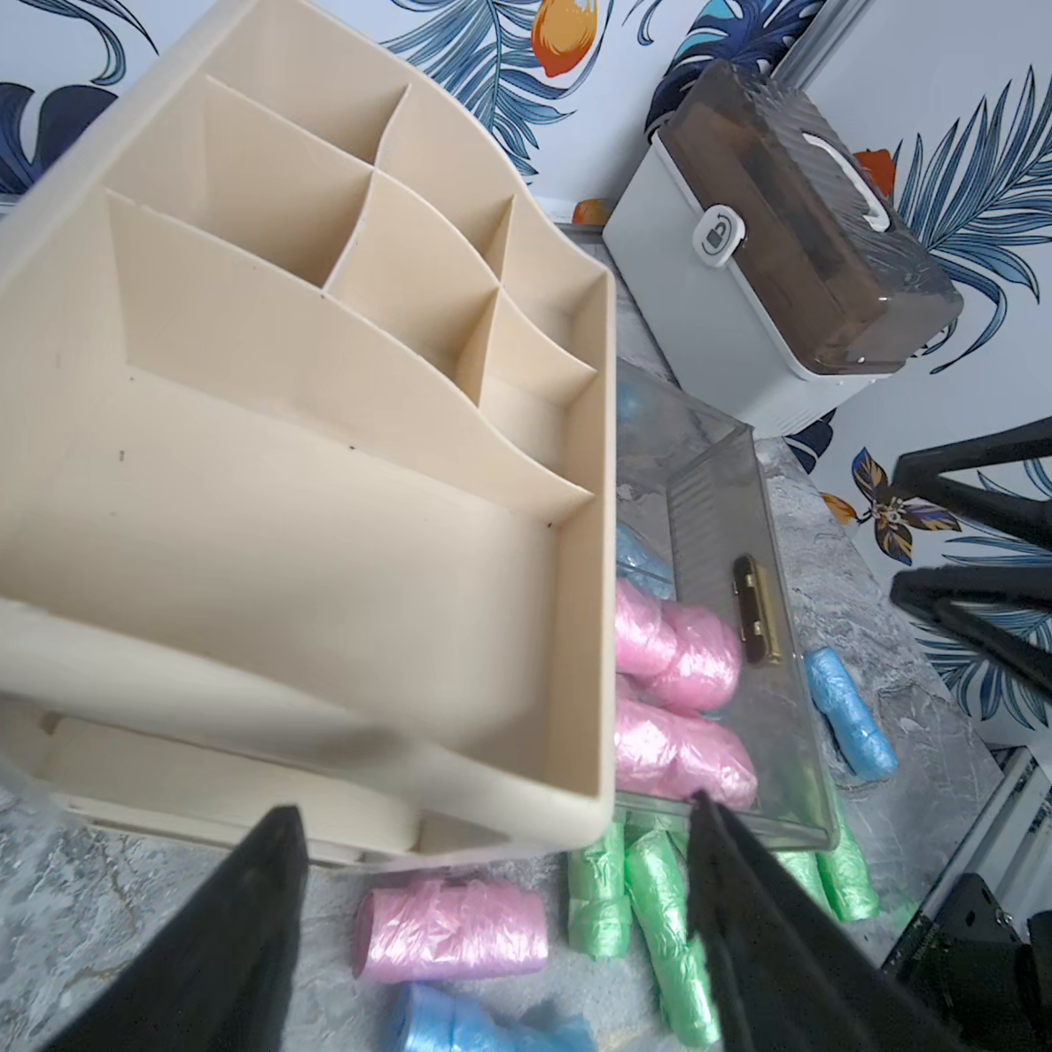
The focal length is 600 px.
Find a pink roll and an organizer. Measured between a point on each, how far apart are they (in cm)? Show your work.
Pink roll: at (436, 932), depth ≈ 31.7 cm
Organizer: at (188, 518), depth ≈ 14.9 cm
Difference across the image ≈ 21.6 cm
Depth difference = 31.7 − 14.9 = 16.8 cm
Straight-line distance = √(difference across the image² + depth difference²) = √(21.6² + 16.8²) = 27.4 cm
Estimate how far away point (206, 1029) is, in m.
0.065
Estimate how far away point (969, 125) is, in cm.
59.4
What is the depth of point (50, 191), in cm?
11.7
